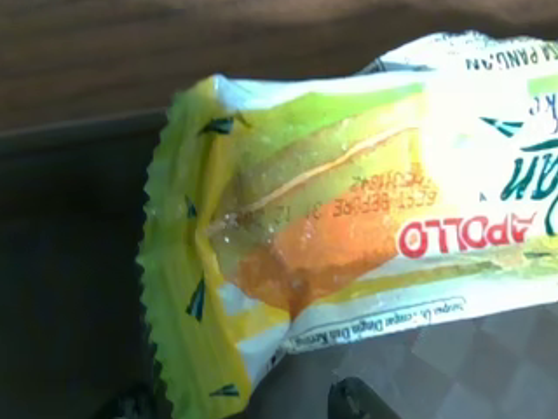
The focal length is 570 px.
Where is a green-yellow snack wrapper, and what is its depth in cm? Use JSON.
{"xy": [443, 208], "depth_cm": 10.2}
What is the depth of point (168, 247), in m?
0.089
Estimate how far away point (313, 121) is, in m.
0.095
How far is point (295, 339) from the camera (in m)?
0.091
